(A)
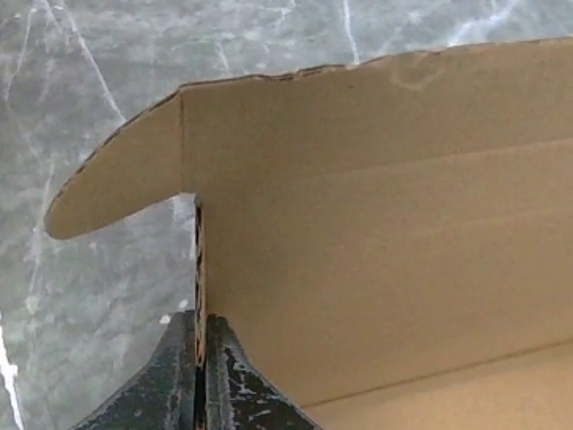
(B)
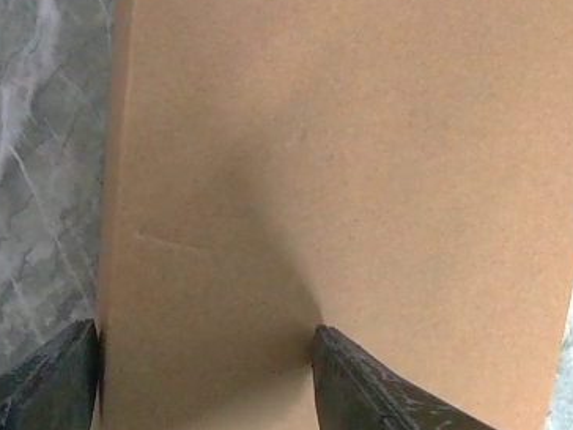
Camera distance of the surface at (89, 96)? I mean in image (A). about 29.5 cm
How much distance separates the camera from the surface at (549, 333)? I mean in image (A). about 25.7 cm
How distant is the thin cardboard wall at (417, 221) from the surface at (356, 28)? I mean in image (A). about 22.1 cm
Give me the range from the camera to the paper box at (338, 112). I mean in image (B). about 14.3 cm
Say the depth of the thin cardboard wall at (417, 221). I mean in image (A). about 16.3 cm
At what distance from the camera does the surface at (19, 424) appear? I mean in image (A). about 23.0 cm
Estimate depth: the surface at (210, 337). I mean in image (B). about 13.8 cm
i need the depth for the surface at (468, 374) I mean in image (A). about 26.5 cm
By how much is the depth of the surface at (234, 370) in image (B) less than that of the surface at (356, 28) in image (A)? 21.7 cm
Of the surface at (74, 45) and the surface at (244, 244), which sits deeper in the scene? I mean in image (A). the surface at (74, 45)
